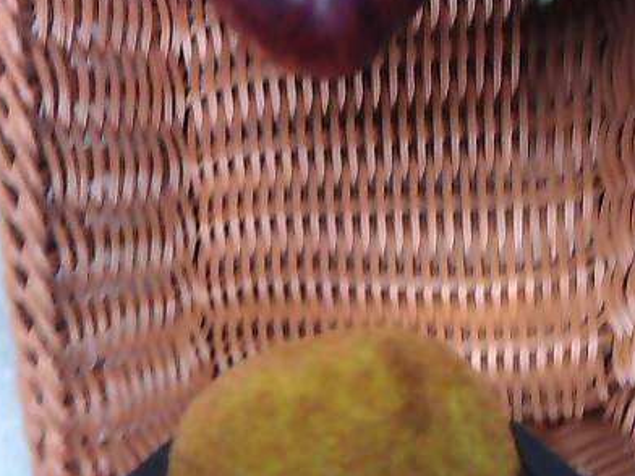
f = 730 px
the surface at (559, 72) camera range: 22 centimeters
lens-to-surface at (468, 153) distance: 23 centimeters
camera range to the surface at (156, 54): 24 centimeters
camera-to-surface at (177, 4) distance: 24 centimeters
